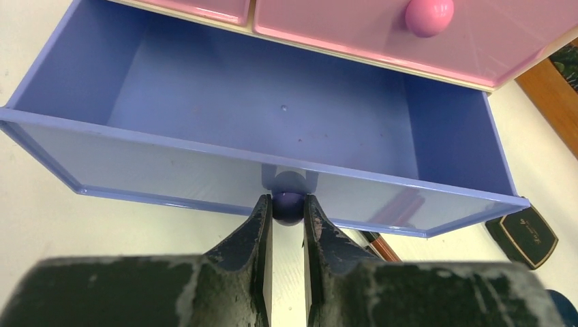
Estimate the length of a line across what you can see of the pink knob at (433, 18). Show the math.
Real span ≈ 1.9 cm
Edges: (405, 18), (451, 18)
Apparent span = 451 − 405 = 46 px
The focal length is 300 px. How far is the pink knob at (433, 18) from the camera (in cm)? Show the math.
Distance = focal length × real span / apparent span = 300 × 1.9 / 46 = 12.4 cm
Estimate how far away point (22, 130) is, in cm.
11.6
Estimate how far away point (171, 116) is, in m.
0.20
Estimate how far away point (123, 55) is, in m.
0.19
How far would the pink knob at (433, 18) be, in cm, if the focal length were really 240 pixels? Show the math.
Distance = focal length × real span / apparent span = 240 × 1.9 / 46 = 9.9 cm
